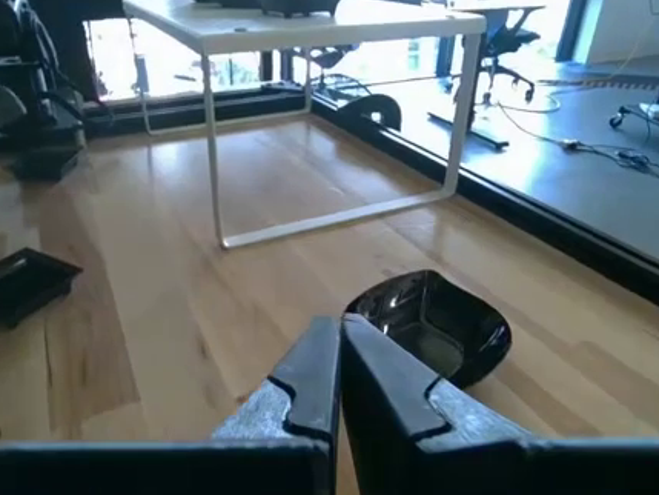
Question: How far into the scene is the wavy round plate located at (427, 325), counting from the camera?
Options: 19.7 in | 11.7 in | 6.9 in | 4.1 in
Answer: 11.7 in

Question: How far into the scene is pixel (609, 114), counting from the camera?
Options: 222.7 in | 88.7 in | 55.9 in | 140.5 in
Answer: 140.5 in

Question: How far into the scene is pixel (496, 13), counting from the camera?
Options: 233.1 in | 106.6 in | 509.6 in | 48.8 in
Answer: 106.6 in

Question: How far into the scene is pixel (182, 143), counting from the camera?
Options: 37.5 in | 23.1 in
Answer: 23.1 in

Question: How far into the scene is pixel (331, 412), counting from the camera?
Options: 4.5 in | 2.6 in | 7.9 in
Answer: 2.6 in

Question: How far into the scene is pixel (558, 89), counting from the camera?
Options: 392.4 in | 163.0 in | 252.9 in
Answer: 163.0 in

